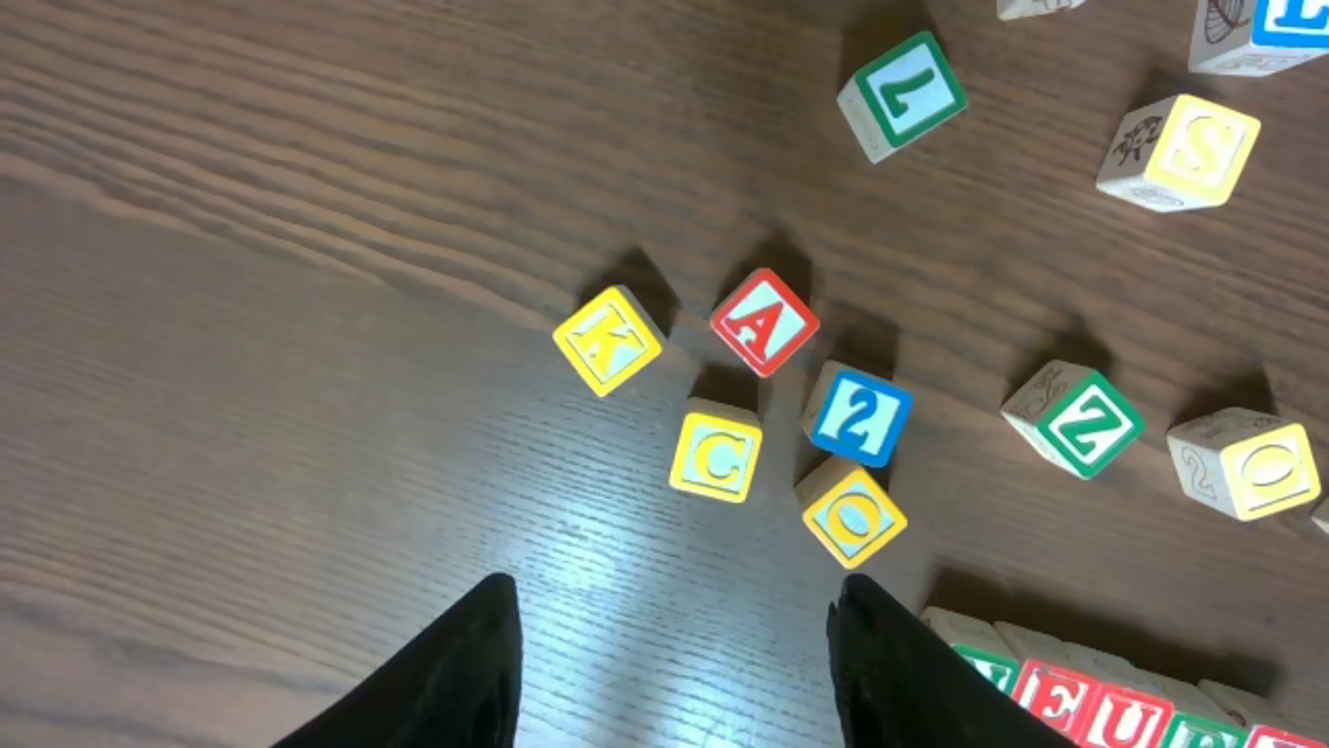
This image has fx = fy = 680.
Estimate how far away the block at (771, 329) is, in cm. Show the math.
Actual span ≈ 3.1 cm
Endpoints: (733, 290), (794, 352)
Apparent span = √((794 - 733)² + (352 - 290)²) = 87 px
Distance from the camera = focal length × actual span / apparent span = 680 × 3.1 / 87 = 24.2 cm
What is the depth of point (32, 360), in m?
0.29
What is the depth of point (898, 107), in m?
0.23
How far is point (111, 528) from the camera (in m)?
0.30
